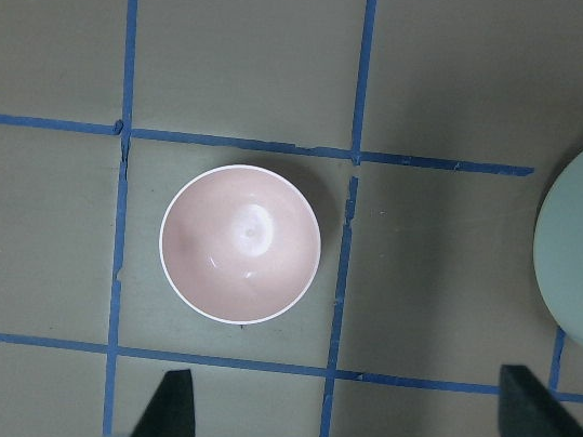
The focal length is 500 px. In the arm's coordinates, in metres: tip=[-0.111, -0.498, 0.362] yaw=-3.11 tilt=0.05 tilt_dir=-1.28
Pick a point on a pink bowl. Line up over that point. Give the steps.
Pink bowl: pixel (239, 238)
Going straight down, the gripper lands at: (323, 233)
Offset right in the image: about -0.086 m
Offset up in the image: about -0.002 m
Image right, in the arm's axes = (cos(yaw), sin(yaw)) = (cos(-3.11), sin(-3.11)) = (-1.000, -0.032)
Image up, in the arm's axes = (-sin(yaw), cos(yaw)) = (0.032, -1.000)
Move = offset right * image right + offset up * image up = -0.086 * (-1.000, -0.032) + (-0.002) * (0.032, -1.000) = (0.086, 0.005) m
New position = tip + move = (-0.111, -0.498) + (0.086, 0.005) = (-0.025, -0.493) m
Length of the move = sqrt(0.086^2 + 0.005^2) = 0.086 m
Lined up before moving (within 0.02 m)? 0.086 >= 0.02, so no
